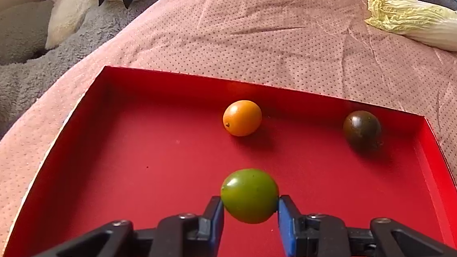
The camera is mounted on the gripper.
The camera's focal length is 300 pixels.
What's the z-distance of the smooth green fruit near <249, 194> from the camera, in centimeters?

around 15 centimeters

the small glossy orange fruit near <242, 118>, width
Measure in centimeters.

around 3 centimeters

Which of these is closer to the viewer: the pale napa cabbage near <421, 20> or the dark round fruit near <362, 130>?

the dark round fruit

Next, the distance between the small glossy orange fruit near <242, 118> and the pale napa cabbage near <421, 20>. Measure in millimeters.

around 391 millimeters

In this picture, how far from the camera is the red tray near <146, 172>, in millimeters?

around 227 millimeters

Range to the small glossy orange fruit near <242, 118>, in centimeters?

around 25 centimeters

